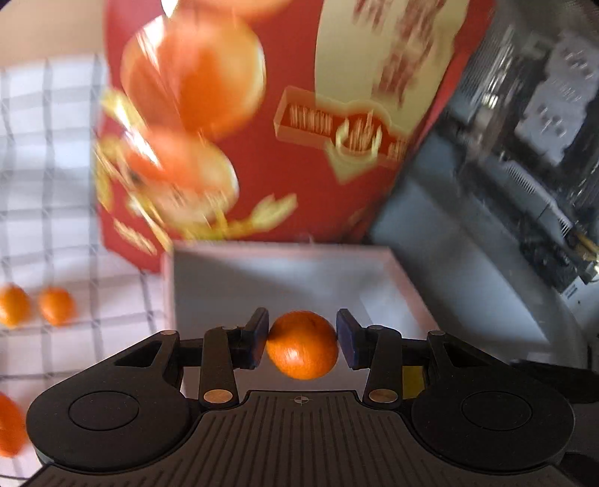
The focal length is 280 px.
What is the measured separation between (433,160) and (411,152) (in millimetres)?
116

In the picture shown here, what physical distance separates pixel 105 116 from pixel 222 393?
187 millimetres

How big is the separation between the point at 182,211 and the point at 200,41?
110mm

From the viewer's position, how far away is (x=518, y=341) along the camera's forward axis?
0.176 m

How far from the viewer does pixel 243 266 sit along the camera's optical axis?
201mm

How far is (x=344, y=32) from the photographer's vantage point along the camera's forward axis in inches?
4.97

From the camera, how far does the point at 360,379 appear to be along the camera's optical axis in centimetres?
21.9

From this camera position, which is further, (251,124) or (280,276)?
(280,276)

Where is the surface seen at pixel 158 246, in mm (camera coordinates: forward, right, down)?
(200, -110, 0)

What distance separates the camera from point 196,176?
0.538 feet

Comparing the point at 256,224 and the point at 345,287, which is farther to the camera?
the point at 345,287

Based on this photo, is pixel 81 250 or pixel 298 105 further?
pixel 81 250

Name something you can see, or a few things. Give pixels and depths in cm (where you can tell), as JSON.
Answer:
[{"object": "checked tablecloth", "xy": [49, 187]}, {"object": "small orange mandarin", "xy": [302, 347], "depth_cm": 12.4}, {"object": "red printed box lid", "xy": [300, 124], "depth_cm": 16.0}, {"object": "white open box", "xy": [285, 277], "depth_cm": 22.6}]

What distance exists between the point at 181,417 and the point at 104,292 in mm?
196

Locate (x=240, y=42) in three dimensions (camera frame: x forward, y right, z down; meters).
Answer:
(0.118, -0.032, -0.110)

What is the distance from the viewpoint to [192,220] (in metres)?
0.183

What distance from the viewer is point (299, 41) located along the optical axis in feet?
0.409

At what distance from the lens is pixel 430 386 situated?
0.198 ft
